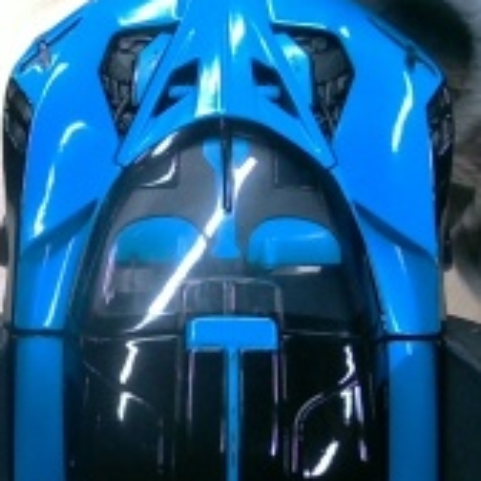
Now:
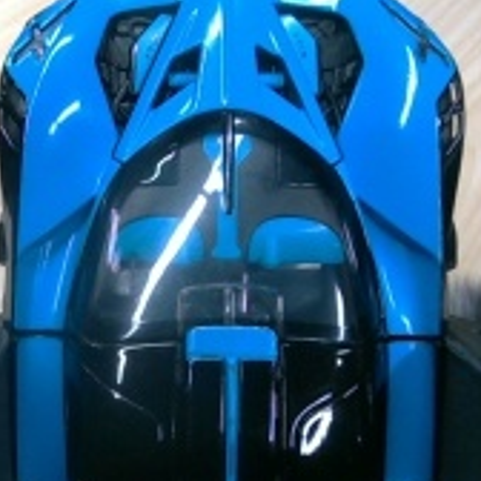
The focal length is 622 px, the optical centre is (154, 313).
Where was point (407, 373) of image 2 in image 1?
moved
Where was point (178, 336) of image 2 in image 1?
moved
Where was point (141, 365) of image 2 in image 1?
moved
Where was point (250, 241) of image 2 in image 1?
moved
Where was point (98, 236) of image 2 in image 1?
moved
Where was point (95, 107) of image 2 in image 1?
moved
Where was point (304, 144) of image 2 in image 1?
moved
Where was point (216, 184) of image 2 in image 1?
moved
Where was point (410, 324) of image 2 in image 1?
moved
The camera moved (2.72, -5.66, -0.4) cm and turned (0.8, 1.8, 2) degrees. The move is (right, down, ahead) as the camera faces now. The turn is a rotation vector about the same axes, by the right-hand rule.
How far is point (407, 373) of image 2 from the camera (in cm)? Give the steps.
Same point in image 1: it moved, so can't triangulate
Estimated depth ≈ 7.8 cm
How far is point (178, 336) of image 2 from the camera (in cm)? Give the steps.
Same point in image 1: it moved, so can't triangulate
Estimated depth ≈ 7.4 cm
